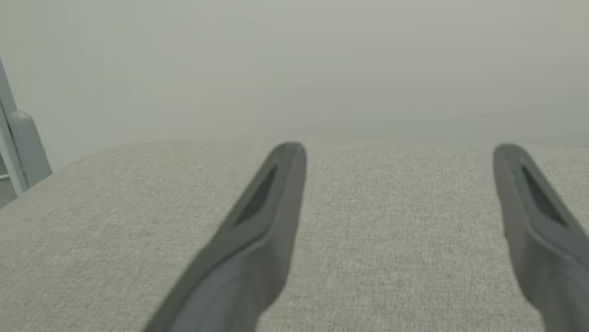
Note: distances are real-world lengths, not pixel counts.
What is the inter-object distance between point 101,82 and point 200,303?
2.805 feet

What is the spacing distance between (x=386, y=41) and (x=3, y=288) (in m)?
0.516

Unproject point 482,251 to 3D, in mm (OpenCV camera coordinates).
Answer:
(115, 54, 292)

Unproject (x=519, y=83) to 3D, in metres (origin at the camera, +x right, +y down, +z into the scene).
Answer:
(0.319, -0.116, 0.652)

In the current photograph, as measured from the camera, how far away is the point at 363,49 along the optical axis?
700 mm

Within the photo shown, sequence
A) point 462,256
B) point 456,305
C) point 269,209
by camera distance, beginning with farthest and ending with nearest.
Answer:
point 462,256 → point 456,305 → point 269,209

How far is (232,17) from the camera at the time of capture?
0.736m

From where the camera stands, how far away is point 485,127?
0.701 meters

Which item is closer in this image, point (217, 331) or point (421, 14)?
point (217, 331)

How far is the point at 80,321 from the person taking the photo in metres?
0.303

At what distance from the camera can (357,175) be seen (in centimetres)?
40.3

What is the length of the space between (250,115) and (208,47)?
4.78 inches

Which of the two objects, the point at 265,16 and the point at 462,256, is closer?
the point at 462,256

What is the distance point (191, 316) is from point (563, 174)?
36.9cm

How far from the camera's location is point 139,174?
460 millimetres

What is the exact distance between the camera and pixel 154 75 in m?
0.826

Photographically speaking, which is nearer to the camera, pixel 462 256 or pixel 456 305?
pixel 456 305

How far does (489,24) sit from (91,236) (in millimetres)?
526

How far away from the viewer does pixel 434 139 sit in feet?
2.410

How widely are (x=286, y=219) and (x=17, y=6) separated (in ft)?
2.923

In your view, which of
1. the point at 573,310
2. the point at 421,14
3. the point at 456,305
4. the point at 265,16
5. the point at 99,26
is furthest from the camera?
the point at 99,26

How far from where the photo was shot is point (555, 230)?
0.241ft

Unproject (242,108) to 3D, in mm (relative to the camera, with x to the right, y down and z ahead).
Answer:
(-78, -90, 810)
